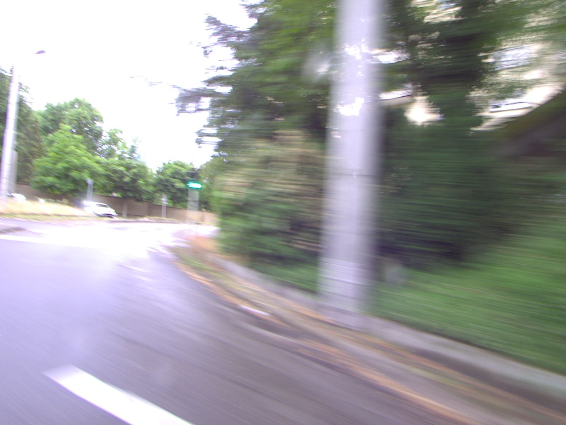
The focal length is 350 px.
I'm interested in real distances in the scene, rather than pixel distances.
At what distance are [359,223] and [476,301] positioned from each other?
167 cm

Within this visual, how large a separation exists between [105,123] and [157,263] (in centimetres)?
6386

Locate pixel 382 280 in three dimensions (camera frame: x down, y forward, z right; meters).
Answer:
(1.07, 5.68, 1.62)

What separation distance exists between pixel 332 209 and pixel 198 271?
3681mm

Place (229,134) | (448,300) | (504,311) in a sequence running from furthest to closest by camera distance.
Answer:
(229,134) → (448,300) → (504,311)

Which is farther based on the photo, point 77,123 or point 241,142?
point 77,123

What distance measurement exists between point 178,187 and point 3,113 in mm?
18396

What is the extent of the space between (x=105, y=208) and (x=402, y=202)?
36.0 meters

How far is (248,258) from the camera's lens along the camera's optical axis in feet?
24.4

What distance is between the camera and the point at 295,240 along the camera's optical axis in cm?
665

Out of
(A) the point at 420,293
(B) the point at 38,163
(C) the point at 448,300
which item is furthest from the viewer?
(B) the point at 38,163

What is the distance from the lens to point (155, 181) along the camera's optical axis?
45.3 meters

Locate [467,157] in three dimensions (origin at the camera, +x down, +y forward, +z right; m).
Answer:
(-0.75, 5.09, 2.64)

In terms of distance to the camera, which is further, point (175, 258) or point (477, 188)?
point (175, 258)

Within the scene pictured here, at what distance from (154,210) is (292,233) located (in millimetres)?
45261

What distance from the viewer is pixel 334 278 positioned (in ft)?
16.2

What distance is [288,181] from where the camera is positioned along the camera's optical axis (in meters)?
5.87

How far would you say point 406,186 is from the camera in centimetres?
536

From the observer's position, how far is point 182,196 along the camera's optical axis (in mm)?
45968

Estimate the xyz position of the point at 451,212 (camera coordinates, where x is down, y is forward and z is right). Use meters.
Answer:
(0.00, 4.92, 2.35)

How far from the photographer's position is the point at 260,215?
6333 mm

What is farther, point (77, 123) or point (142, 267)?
point (77, 123)

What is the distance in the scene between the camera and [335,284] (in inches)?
193
